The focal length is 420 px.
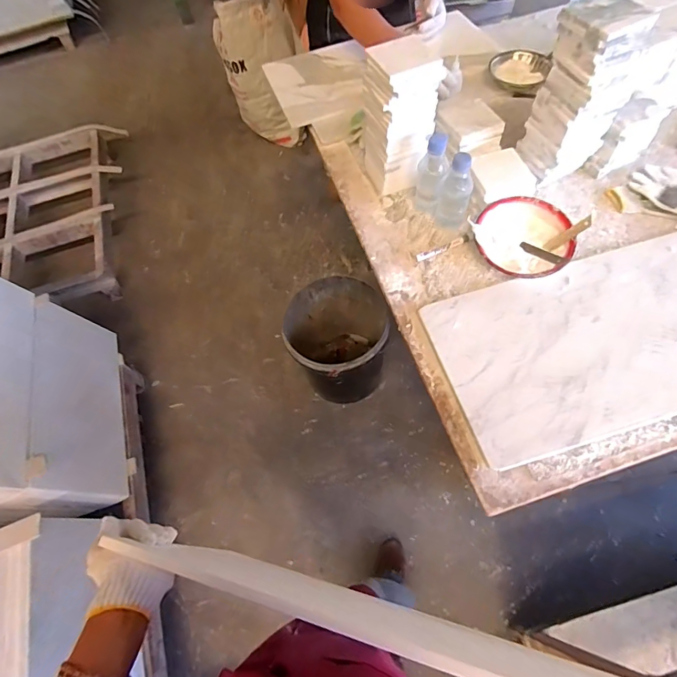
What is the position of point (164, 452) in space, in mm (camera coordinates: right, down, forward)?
(-624, 409, 1506)

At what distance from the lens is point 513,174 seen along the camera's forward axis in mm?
831

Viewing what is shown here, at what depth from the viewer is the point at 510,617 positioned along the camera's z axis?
123.4cm

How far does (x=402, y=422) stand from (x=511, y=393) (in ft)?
2.842

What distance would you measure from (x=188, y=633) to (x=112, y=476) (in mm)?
540

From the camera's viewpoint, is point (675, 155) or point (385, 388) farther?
point (385, 388)

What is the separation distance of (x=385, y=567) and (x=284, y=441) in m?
0.525

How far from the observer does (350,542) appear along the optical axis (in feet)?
4.413

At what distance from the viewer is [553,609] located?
123.7 cm

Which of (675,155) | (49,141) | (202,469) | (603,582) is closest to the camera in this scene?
(675,155)

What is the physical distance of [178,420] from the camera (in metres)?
1.558

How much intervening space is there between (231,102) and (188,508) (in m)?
2.266

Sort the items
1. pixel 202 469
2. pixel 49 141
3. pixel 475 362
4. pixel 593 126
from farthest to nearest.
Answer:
pixel 49 141, pixel 202 469, pixel 593 126, pixel 475 362

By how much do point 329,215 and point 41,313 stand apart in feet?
4.095

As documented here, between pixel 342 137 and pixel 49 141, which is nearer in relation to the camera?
pixel 342 137

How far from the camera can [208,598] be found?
134.3 centimetres

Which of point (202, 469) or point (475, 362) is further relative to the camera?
point (202, 469)

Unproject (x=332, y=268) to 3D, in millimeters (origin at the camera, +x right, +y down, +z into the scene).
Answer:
(-25, -315, 1905)

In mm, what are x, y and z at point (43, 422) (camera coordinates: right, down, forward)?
(-772, 221, 1102)

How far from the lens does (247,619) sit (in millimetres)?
1312

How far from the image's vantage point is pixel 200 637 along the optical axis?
129.6cm

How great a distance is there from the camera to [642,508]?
4.382 feet

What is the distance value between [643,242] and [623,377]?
12.02 inches
